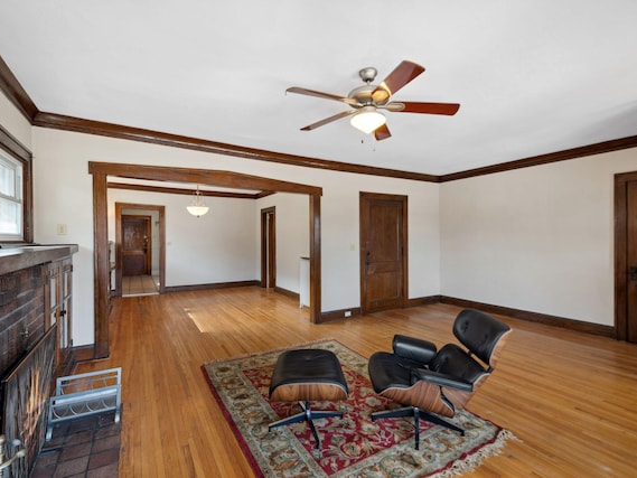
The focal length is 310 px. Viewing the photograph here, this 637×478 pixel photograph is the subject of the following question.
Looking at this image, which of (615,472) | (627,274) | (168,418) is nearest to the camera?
(615,472)

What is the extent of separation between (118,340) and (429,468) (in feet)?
13.1

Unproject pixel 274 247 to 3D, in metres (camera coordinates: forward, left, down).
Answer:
(7.80, 1.09, 0.23)

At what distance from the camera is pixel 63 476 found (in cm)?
182

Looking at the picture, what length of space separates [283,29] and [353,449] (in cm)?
268

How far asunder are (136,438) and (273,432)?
94 centimetres

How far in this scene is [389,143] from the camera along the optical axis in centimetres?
418

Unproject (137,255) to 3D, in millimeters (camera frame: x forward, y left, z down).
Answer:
(11369, 6559, 611)

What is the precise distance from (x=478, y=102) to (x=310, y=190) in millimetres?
2681

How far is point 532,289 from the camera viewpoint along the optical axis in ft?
16.1

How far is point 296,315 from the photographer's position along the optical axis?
5.50 meters

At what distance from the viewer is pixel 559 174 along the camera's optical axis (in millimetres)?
4559

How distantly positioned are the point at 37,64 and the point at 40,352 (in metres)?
2.06

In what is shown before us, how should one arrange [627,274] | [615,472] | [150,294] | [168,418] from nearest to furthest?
[615,472] < [168,418] < [627,274] < [150,294]

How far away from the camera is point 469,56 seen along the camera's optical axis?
2.14m

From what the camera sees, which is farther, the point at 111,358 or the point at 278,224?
the point at 278,224

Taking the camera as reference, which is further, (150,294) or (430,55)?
(150,294)

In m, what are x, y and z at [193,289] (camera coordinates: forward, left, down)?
(7.77, 3.10, 1.25)

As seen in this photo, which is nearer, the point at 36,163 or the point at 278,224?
the point at 36,163

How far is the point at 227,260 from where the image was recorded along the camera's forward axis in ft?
27.1

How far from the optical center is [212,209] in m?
8.08

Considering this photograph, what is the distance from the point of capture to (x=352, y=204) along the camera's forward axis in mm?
5399

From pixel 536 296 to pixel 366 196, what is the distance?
3134 millimetres
